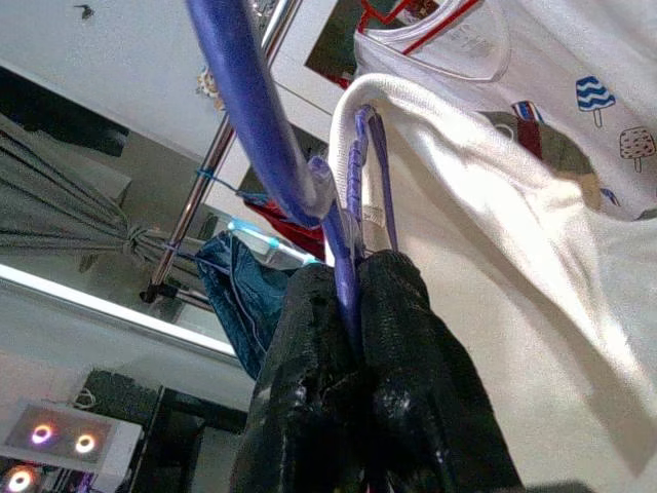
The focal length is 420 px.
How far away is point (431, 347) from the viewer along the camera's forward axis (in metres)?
0.065

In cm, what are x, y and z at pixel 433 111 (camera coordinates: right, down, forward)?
(3.7, -4.5, 14.4)

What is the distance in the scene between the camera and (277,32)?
1.778ft

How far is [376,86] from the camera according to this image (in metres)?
0.133

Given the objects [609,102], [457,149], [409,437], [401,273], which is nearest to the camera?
[409,437]

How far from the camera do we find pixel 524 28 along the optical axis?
0.449 m

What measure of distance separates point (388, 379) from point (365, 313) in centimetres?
1.5

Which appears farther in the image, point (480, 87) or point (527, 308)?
point (480, 87)

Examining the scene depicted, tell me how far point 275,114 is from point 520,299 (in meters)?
0.142

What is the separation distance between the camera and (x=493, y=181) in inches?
5.96

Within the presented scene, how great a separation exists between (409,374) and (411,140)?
106 millimetres

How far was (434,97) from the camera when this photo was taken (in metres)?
0.142

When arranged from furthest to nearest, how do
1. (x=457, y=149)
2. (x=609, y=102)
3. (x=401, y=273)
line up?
(x=609, y=102)
(x=457, y=149)
(x=401, y=273)

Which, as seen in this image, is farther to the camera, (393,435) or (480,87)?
(480,87)

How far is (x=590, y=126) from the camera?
0.515 m

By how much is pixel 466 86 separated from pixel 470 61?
4.0 cm

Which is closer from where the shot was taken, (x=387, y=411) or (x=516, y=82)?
(x=387, y=411)

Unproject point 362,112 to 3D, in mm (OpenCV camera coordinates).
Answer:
(11, -40, 129)

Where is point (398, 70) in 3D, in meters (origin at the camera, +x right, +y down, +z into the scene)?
(0.103, -0.249, 0.601)

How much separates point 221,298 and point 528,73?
643 mm

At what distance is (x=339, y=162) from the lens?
117mm

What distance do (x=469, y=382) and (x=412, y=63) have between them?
1.935ft

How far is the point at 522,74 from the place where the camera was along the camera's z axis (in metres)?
0.512
